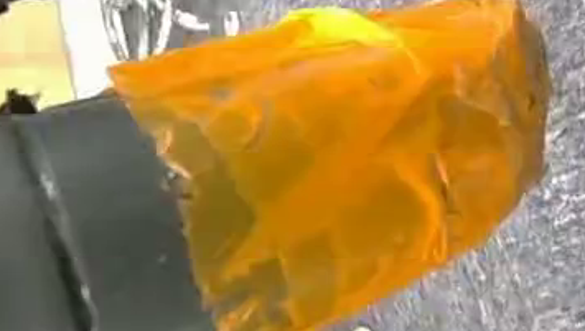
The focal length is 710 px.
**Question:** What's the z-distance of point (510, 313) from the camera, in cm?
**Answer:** Around 67.6 centimetres

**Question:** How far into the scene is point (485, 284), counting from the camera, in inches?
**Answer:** Around 27.3 inches

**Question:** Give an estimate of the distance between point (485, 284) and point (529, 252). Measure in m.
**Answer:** Around 0.068 metres

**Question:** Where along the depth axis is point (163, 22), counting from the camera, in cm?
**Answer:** Around 111.0 centimetres

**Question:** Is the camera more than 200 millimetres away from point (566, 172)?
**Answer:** Yes

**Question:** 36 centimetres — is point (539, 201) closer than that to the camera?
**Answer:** No

